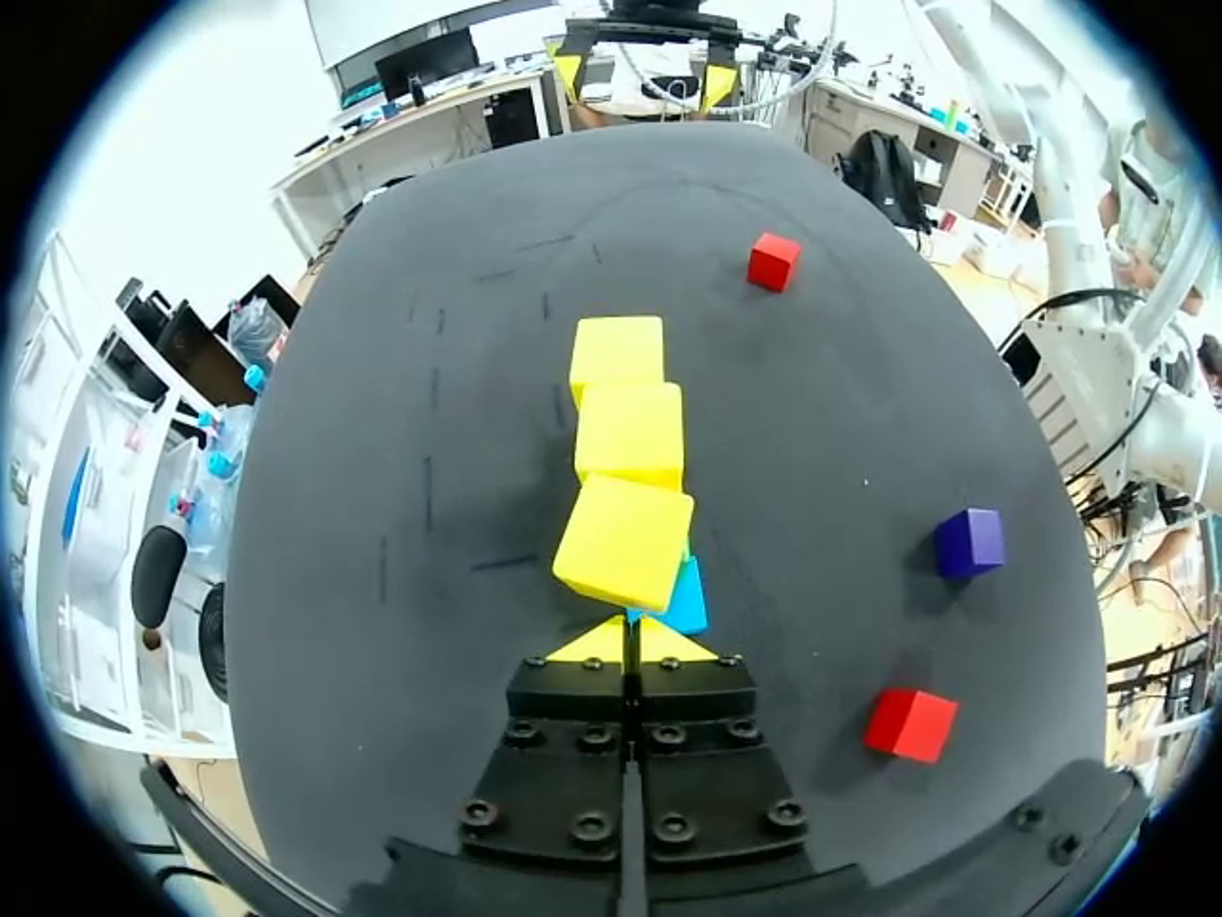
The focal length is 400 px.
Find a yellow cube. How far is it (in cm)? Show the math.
Pixel: (625, 535)
Edges: (608, 600), (637, 483)
Size in the image = sqrt((637 - 608)^2 + (600 - 483)^2) = 121 px
Real size: about 3.2 cm
Depth = focal length * real size / size in the image = 400 * 3.2 / 121 = 10.6 cm
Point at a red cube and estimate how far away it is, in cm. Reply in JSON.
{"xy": [774, 256], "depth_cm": 24.4}
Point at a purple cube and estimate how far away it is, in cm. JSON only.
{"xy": [969, 539], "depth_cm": 15.0}
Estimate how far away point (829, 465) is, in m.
0.204
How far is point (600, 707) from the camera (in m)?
0.071
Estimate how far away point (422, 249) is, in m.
0.334
